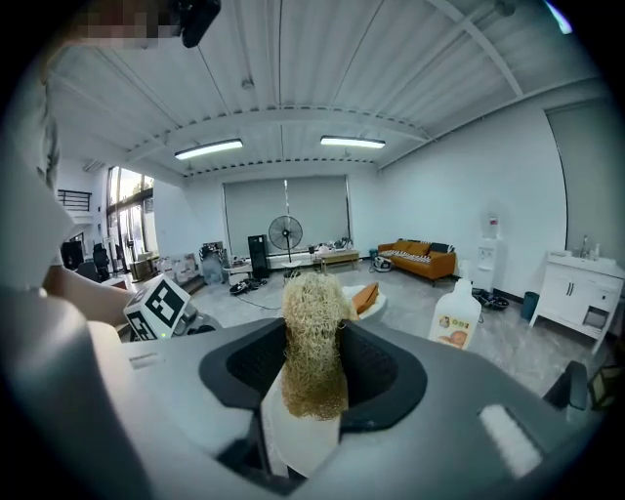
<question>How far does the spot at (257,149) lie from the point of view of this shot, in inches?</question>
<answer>104.2 in.</answer>
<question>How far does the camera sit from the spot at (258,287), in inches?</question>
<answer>112.9 in.</answer>
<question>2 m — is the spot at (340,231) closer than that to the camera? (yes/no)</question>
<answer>No.</answer>
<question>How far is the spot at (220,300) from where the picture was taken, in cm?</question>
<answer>231.1 cm.</answer>
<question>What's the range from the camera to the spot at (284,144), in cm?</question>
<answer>258.7 cm.</answer>
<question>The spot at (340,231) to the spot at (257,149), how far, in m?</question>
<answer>2.970 m.</answer>
